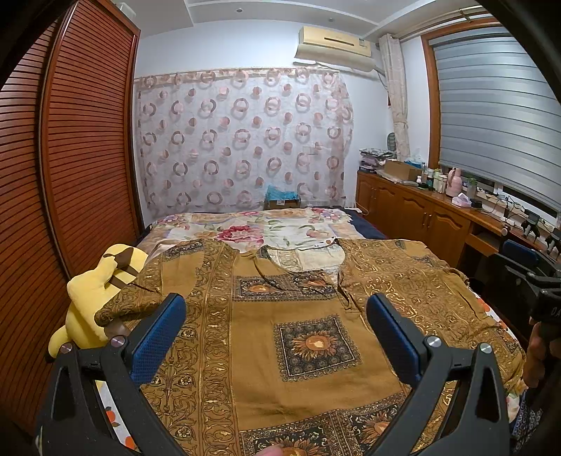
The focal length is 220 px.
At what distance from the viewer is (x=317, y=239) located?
3.726 ft

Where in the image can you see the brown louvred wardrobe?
(70, 157)

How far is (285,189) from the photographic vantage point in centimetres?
215.5

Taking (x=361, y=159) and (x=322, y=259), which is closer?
(x=322, y=259)

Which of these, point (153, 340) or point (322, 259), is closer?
point (153, 340)

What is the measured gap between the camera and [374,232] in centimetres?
123.2

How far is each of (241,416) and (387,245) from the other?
1.627 ft

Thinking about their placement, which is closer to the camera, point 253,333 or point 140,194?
point 253,333

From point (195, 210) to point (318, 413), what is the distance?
2.13 meters

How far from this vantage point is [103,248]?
77.2 cm

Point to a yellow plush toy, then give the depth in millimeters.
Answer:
(94, 294), 370 millimeters

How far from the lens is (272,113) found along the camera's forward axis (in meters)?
1.84

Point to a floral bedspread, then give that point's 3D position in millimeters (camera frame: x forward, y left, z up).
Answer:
(267, 232), at (1220, 45, 28)

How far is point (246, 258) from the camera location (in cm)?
44.4

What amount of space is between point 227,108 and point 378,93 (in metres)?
1.65

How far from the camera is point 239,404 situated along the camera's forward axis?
17.5 cm

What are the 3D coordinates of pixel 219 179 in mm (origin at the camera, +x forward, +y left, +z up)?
(2006, 534, 556)

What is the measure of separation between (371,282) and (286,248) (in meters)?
0.20

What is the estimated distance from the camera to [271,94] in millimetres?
1757

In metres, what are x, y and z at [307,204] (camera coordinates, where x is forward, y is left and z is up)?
(2.223, -0.338, 0.338)
